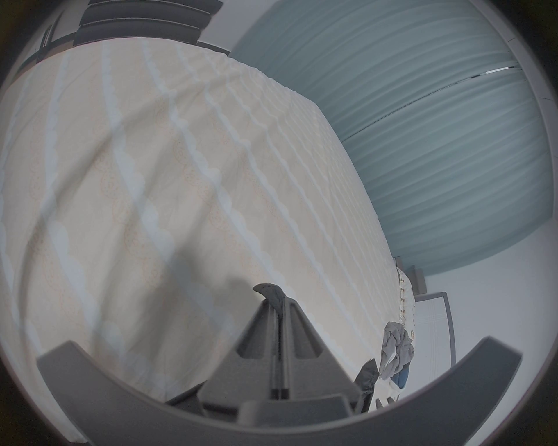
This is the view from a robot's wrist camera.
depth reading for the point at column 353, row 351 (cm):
24
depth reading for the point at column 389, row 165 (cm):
103
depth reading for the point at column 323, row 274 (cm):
24
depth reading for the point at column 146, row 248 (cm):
9
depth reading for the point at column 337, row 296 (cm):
26
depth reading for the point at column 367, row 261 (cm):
45
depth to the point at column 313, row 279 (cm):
22
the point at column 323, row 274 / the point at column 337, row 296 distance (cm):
6
